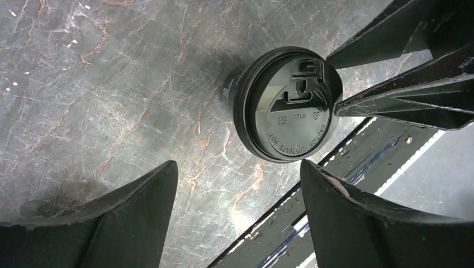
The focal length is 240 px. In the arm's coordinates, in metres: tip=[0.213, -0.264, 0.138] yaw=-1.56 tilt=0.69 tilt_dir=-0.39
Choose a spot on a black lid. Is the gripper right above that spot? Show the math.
Black lid: pixel (290, 85)
Spot straight below the gripper: (203, 123)
Gap right in the picture ≈ 0.044 m
Gap up in the picture ≈ 0.047 m
Picture right, in the arm's axes = (cos(yaw), sin(yaw)) = (cos(-1.56), sin(-1.56)) = (0.011, -1.000)
Picture up, in the arm's axes = (-sin(yaw), cos(yaw)) = (1.000, 0.011)
Move = gap right × picture right + gap up × picture up = 0.044 × (0.011, -1.000) + 0.047 × (1.000, 0.011) = (0.047, -0.043) m
Target = tip + move = (0.213, -0.264) + (0.047, -0.043) = (0.260, -0.307) m
Length of the move = √(0.047² + (-0.043)²) = 0.064 m
Lined up (within 0.02 m)? 0.064 ≥ 0.02, so no
